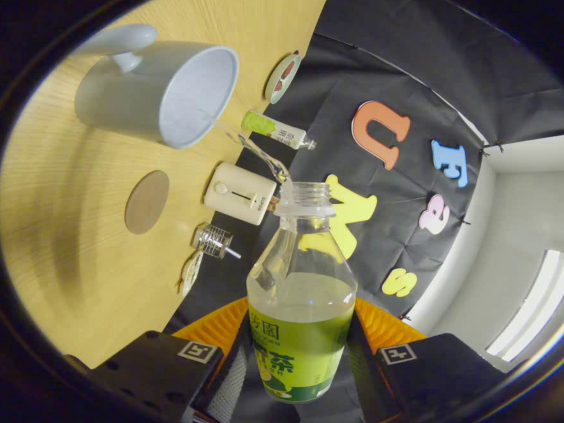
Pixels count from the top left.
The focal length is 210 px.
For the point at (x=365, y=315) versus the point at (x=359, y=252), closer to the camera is the point at (x=365, y=315).
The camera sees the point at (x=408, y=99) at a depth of 709 mm.
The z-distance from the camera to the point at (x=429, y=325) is 1153 mm.
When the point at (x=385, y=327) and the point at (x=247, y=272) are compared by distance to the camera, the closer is the point at (x=385, y=327).
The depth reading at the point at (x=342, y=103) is 712 mm.
